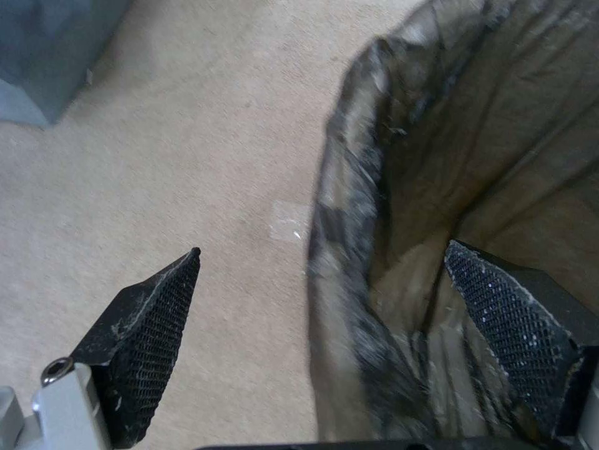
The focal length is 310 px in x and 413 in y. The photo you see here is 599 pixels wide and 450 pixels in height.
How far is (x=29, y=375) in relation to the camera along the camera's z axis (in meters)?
0.37

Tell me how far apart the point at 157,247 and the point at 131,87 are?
0.26 m

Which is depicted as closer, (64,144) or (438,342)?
(438,342)

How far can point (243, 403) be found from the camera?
0.36 m

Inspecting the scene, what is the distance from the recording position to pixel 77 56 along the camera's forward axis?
0.52 m

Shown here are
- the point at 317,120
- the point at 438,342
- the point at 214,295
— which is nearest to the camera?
the point at 438,342

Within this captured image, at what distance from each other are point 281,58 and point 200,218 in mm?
277

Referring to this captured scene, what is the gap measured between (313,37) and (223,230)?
1.107 feet

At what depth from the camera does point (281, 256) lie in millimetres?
431

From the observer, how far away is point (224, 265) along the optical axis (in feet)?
1.40

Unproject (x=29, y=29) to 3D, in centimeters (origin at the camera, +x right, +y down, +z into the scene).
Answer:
(-35.5, -19.6, 39.5)

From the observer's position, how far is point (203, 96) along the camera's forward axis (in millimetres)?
536

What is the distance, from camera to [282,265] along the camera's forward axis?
42.6 cm

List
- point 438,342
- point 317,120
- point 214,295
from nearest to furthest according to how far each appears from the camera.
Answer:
point 438,342 → point 214,295 → point 317,120

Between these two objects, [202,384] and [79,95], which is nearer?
[202,384]

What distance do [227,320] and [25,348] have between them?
0.25 metres

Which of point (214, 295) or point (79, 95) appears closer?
point (214, 295)

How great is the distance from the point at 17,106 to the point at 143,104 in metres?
0.18

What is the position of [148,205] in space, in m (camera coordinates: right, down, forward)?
(-0.230, -0.025, 0.462)

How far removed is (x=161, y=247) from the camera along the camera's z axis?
1.438ft

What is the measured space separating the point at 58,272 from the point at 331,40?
1.740 ft

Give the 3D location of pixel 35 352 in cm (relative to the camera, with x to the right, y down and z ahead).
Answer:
(-33.3, 11.8, 38.0)

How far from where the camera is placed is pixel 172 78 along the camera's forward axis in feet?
1.81
